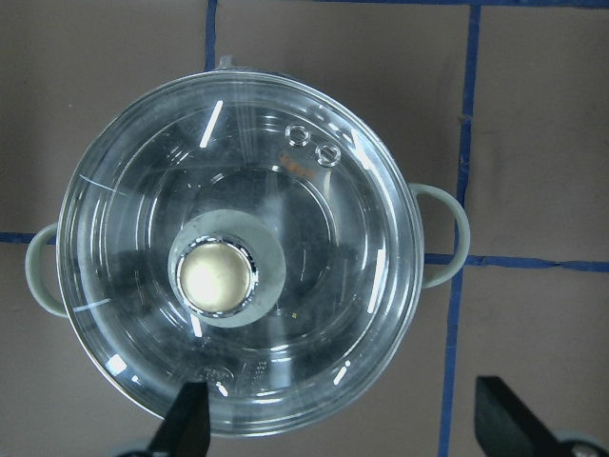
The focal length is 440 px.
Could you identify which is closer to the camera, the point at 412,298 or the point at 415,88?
the point at 412,298

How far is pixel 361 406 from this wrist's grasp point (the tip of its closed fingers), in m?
0.301

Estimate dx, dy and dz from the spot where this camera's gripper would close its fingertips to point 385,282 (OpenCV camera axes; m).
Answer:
(0.043, -0.021, 0.144)

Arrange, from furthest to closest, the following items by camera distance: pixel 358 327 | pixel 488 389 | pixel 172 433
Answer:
pixel 358 327
pixel 488 389
pixel 172 433

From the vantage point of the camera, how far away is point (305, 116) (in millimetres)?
295

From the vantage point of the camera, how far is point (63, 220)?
0.937 feet

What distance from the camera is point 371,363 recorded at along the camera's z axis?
0.976 feet

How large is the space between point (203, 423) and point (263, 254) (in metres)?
0.126

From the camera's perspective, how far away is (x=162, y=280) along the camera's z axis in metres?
0.362

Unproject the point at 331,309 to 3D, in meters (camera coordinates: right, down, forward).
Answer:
(0.022, 0.071, 0.385)

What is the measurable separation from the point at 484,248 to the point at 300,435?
0.256 m

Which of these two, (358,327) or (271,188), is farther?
(271,188)

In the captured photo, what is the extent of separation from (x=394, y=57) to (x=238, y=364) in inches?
11.89

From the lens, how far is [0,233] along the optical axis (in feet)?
1.449

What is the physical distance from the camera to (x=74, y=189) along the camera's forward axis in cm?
28.7

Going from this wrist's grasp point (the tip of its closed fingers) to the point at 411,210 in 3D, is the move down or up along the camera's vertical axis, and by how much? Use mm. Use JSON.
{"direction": "up", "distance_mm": 69}

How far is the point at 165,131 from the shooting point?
0.308 metres

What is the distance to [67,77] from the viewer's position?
425mm

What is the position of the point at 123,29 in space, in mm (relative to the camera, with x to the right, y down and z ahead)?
(-173, -189, 418)

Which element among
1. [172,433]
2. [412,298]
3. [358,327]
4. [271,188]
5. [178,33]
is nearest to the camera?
[172,433]

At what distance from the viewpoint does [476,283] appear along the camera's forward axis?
0.419 meters

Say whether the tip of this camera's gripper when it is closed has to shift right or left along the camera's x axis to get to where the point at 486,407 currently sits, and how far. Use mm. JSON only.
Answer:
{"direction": "right", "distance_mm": 44}

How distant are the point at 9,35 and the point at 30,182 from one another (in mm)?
142

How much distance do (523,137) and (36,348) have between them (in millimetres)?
519

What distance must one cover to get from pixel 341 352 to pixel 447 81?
0.262 meters

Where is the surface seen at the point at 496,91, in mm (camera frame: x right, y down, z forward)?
(173, -125, 403)

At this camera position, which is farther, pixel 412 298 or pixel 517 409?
pixel 412 298
